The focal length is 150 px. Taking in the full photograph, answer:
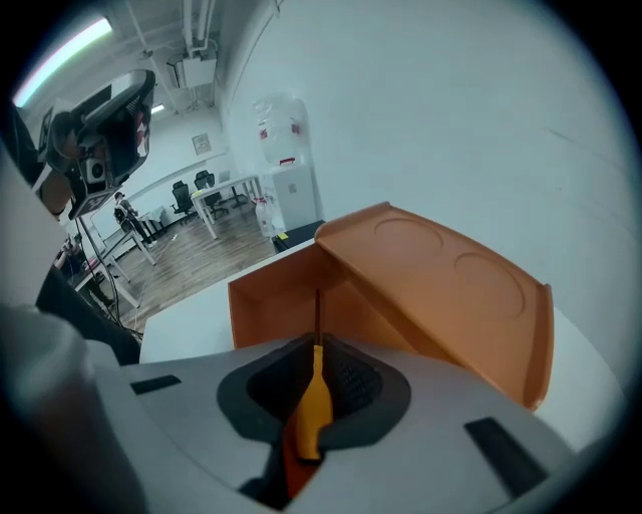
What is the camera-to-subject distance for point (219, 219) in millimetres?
2948

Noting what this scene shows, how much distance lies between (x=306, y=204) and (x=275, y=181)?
29.8cm

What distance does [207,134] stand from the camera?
281.2 centimetres

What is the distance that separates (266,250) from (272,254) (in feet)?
0.449

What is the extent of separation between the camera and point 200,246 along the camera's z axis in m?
2.122

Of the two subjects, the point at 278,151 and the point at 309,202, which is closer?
the point at 278,151

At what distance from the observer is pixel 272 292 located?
0.191 m

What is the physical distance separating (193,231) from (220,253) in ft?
5.488

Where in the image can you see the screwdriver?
(313, 403)

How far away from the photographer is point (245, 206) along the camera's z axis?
336.1 cm

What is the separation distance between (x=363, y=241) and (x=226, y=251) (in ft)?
7.143

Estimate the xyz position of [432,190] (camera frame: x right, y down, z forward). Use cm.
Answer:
(40.6, -24.5, 44.4)

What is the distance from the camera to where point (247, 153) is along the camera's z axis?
202.8 centimetres

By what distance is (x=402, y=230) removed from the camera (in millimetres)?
179

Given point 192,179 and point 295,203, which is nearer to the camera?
point 295,203

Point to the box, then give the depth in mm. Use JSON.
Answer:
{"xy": [442, 290], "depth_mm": 113}

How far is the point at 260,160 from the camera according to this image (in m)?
1.708

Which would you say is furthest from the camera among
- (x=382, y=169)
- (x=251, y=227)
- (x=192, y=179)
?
(x=192, y=179)

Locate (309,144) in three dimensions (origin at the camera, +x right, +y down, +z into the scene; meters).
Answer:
(-0.068, -0.754, 0.861)
